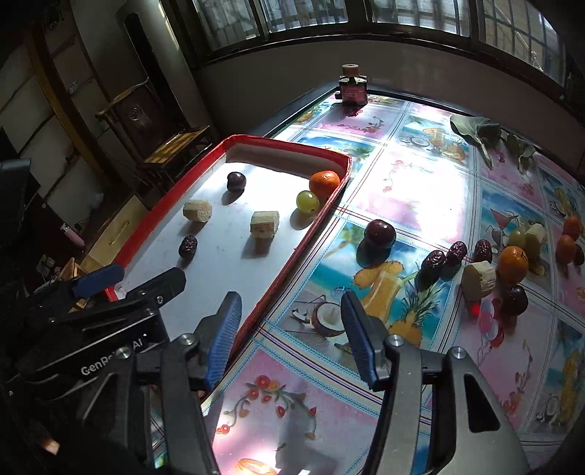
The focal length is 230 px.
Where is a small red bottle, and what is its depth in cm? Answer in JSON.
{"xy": [352, 84], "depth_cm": 35.6}
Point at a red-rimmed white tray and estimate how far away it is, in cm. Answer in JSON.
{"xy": [230, 259], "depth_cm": 22.8}
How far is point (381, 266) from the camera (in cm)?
19.3
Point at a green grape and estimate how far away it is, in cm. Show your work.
Location: (307, 203)
Edge pixels: (296, 202), (319, 202)
Size in pixels = 319 - 296 = 23 px
Actual size ≈ 2.4 cm
Depth = focal length · actual size / size in pixels = 230 · 2.4 / 23 = 24.0 cm
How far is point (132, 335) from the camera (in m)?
0.076
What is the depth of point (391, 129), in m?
0.320
